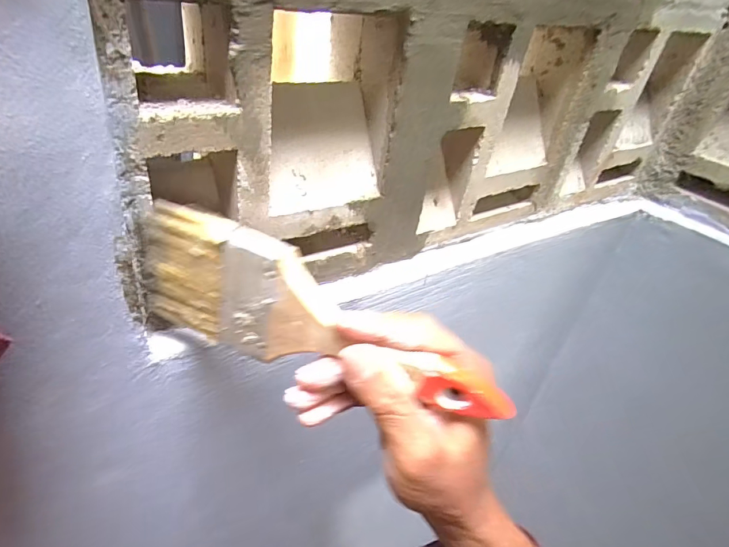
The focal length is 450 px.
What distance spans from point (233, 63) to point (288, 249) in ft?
0.33

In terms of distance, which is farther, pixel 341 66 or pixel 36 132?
pixel 341 66

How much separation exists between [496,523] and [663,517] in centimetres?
61.5

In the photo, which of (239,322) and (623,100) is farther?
(623,100)

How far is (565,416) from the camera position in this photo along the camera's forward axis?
2.425 feet

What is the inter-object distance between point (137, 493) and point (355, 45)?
0.37 m

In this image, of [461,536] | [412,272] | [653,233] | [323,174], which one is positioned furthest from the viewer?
[653,233]

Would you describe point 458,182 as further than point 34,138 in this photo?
Yes

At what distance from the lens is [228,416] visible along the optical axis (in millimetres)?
339

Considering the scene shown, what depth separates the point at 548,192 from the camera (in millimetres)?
459

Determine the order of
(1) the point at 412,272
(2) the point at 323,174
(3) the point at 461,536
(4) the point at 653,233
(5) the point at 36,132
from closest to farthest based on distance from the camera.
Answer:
(5) the point at 36,132, (3) the point at 461,536, (2) the point at 323,174, (1) the point at 412,272, (4) the point at 653,233

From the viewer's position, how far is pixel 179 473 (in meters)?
0.34

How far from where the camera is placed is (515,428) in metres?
0.79

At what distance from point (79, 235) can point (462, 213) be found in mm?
298

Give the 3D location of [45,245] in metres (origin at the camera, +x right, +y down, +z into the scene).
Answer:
(-0.150, -0.013, 0.201)

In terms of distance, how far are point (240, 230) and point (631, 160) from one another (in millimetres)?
475

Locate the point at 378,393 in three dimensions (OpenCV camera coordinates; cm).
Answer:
(0.6, 5.7, 21.2)

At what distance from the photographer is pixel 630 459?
27.56 inches

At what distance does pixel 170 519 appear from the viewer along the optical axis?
365 millimetres

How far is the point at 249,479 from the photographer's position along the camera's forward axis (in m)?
0.40

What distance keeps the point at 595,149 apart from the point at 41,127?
47.9cm

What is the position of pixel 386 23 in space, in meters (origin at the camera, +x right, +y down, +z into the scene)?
(0.013, -0.156, 0.281)

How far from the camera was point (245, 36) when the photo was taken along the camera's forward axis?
21.9cm
